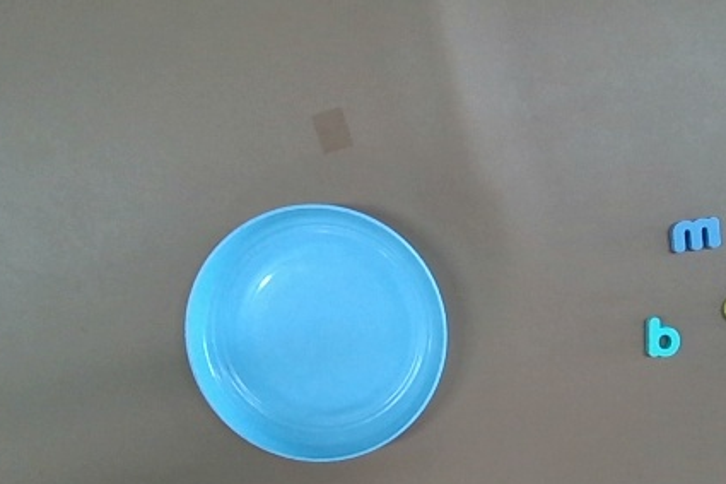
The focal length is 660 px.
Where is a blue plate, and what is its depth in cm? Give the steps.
Position in the image: (316, 332)
Opposite edges: (185, 332), (448, 332)
Apparent size = 448 − 185 = 263 px
Actual size ≈ 19.8 cm
Distance = focal length × actual size / apparent size = 660 × 19.8 / 263 = 49.7 cm
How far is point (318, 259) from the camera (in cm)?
51.0
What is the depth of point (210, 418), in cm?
53.2
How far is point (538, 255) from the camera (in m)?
0.52
